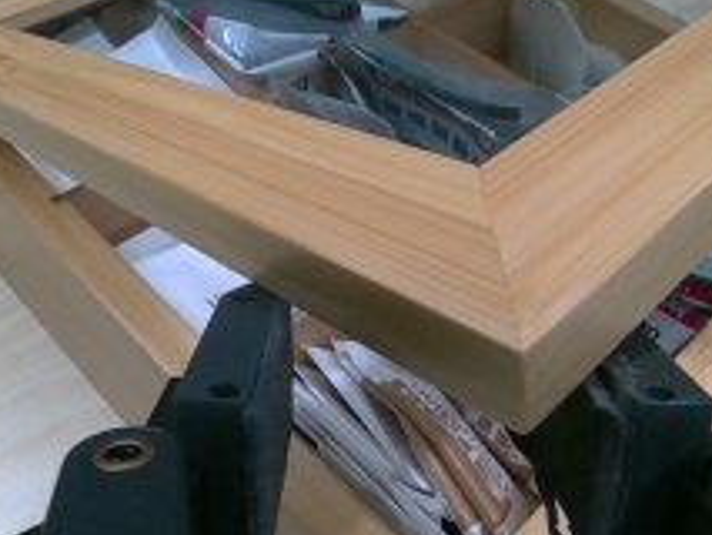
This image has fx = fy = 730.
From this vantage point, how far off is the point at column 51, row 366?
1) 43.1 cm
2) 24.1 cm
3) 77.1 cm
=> 2) 24.1 cm
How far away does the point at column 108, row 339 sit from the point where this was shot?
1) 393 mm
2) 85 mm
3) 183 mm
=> 3) 183 mm
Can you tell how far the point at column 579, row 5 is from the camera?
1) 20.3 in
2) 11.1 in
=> 2) 11.1 in
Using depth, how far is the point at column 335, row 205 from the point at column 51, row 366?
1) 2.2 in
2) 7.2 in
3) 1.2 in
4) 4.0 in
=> 2) 7.2 in
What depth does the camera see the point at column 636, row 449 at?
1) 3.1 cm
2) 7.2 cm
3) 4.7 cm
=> 2) 7.2 cm
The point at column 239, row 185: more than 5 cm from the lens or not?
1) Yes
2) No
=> 1) Yes
